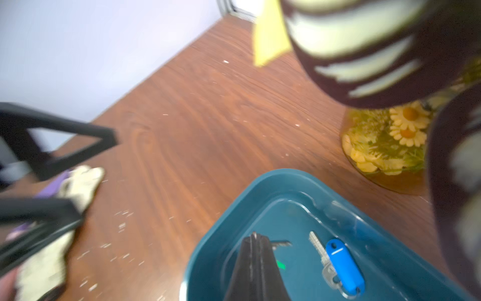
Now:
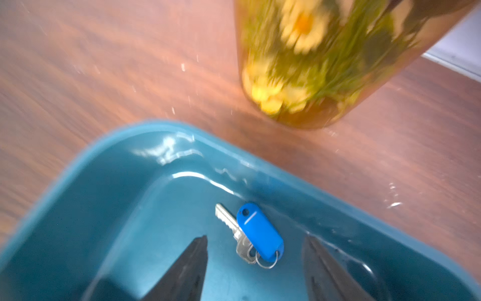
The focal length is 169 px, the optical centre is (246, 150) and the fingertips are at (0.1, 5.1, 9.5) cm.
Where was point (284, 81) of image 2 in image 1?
[384, 155]
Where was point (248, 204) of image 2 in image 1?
[336, 239]
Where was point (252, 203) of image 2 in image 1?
[339, 240]
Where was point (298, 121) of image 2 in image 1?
[392, 184]
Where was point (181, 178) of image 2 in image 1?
[287, 203]
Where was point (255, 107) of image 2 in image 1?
[351, 164]
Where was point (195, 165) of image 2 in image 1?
[299, 197]
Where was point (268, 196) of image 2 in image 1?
[356, 239]
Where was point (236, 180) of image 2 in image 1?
[329, 218]
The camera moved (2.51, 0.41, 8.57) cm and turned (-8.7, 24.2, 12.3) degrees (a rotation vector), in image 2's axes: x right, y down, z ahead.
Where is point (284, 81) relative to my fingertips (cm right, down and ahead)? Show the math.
Same point in image 1: (384, 155)
Lens distortion: small, but non-square pixels can throw off triangulation
Depth ≈ 12.9 cm
Right of the camera ≈ 2.9 cm
Down from the camera ≈ -4.9 cm
From the fingertips = (right, down, depth) - fingertips = (2.9, -4.9, 12.9) - (0.1, 5.1, 9.5) = (2.8, -10.0, 3.4) cm
Between the fingers? no
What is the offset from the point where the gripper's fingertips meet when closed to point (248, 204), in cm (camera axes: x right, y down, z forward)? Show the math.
Same point in image 1: (336, 239)
Lens distortion: small
Corrected for the turn = (336, 239) rotated by (8.7, -24.2, -12.3) degrees = (266, 189)
Parallax in x = 266 - 248 = 18 px
Pixels from centre = 266 - 246 = 20 px
Depth = (focal length * move right - pixels from centre * move ahead) / parallax = (169 * 2.51 - 20 * 8.57) / 18 = (424.19 - 171.4) / 18 = 252.79 / 18 = 14.0 cm
Right of the camera ≈ 0.1 cm
Down from the camera ≈ 4.2 cm
From the fingertips = (right, down, depth) - fingertips = (0.1, 4.2, 14.0) - (0.1, 5.1, 9.5) = (0.0, -0.9, 4.5) cm
Between the fingers? no
